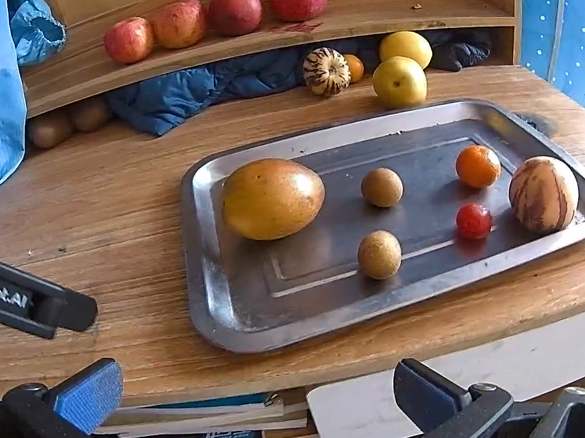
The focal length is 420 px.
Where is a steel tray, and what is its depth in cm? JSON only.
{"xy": [199, 267], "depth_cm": 25.8}
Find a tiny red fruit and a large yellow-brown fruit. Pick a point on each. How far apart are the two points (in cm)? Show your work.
Tiny red fruit: pixel (474, 220), depth ≈ 23.8 cm
Large yellow-brown fruit: pixel (273, 198), depth ≈ 25.3 cm
Gap in the image plane ≈ 12.6 cm
Depth gap = 25.3 - 23.8 = 1.5 cm
Total distance = √(gap in the image plane² + depth gap²) = √(12.6² + 1.5²) = 12.7 cm
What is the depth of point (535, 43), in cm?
48.2
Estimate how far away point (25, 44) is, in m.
0.435
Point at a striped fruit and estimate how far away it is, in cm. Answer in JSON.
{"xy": [543, 193], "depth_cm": 21.3}
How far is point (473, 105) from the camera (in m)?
0.347
